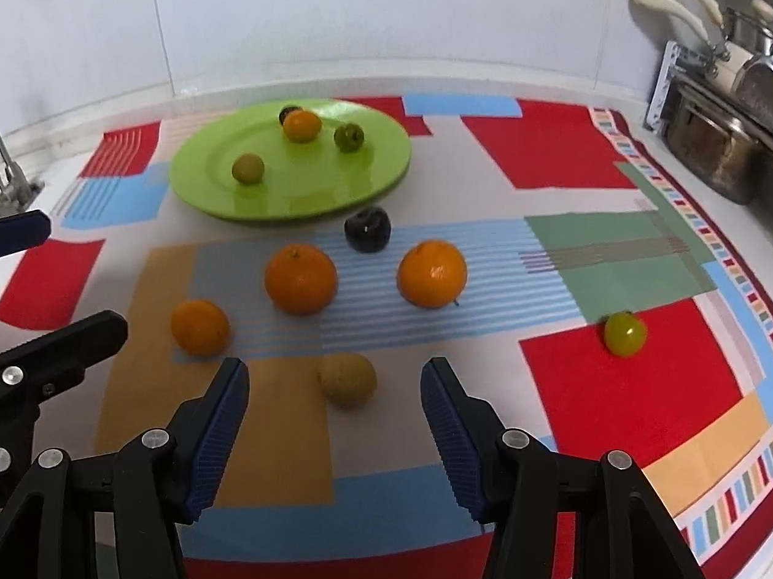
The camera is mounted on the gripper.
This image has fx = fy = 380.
Q: camera-relative depth of the small green fruit at (624, 333) versus the green plate at (379, 167): farther or closer?
A: closer
Q: Which horizontal direction does the small green fruit at (624, 333) take toward the dark fruit at (368, 229) in this image, right or left?
A: left
Q: Tell me whether the green plate at (379, 167) needs to go down or up in the image to reach the small green fruit at (624, 333).
A: down
Q: Is the gripper opening of 0.06 m wide enough to fit around the tan fruit at (348, 379)? Reply YES or NO.
A: YES
